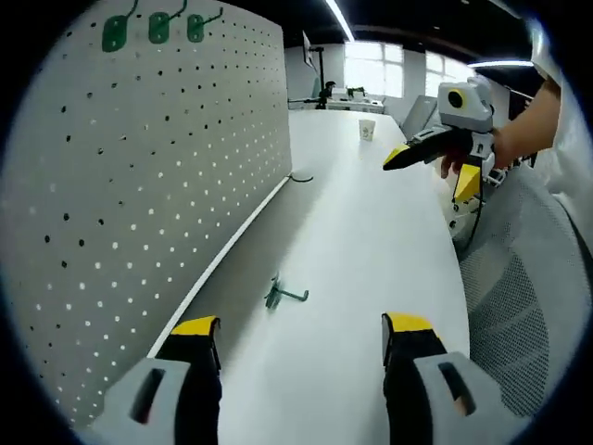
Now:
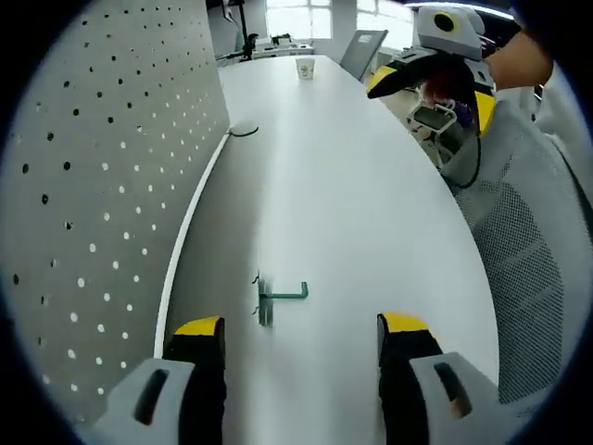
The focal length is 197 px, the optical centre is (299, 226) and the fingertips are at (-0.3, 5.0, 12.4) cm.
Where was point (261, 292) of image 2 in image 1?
[275, 286]
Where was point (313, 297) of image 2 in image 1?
[312, 300]
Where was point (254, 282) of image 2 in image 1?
[272, 279]
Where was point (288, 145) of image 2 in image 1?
[332, 195]
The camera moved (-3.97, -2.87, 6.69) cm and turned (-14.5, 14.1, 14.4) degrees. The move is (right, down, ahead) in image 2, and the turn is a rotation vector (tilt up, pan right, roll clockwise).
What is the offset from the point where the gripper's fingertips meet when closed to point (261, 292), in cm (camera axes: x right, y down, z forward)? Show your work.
Same point in image 1: (275, 286)
Lens distortion: small
With the camera's turn undone = (275, 286) rotated by (14.5, -14.1, -14.4) degrees = (236, 247)
Parallax in y = 247 - 292 = -45 px
Pixels from centre = 247 - 226 = 21 px
Depth = (focal length × move down - pixels from centre × move ahead) / parallax = (197 × (-2.87) - 21 × 6.69) / (-45) = (-565.39 - 140.49) / (-45) = -705.88 / (-45) = 15.7 cm
Right of the camera ≈ -3.2 cm
Down from the camera ≈ 5.5 cm
From the fingertips = (right, down, depth) - fingertips = (-3.2, 5.5, 15.7) - (-0.3, 5.0, 12.4) = (-2.9, 0.5, 3.3) cm
Between the fingers? no
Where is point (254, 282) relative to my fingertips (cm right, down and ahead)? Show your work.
Same point in image 1: (272, 279)
Lens distortion: small
With the camera's turn undone = (272, 279) rotated by (14.5, -14.1, -14.4) degrees = (231, 241)
Parallax in y = 241 - 282 = -41 px
Pixels from centre = 241 - 226 = 15 px
Depth = (focal length × move down - pixels from centre × move ahead) / parallax = (197 × (-2.87) - 15 × 6.69) / (-41) = (-565.39 - 100.35) / (-41) = -665.74 / (-41) = 16.2 cm
Right of the camera ≈ -3.9 cm
Down from the camera ≈ 4.8 cm
From the fingertips = (right, down, depth) - fingertips = (-3.9, 4.8, 16.2) - (-0.3, 5.0, 12.4) = (-3.6, -0.2, 3.8) cm
Between the fingers? no
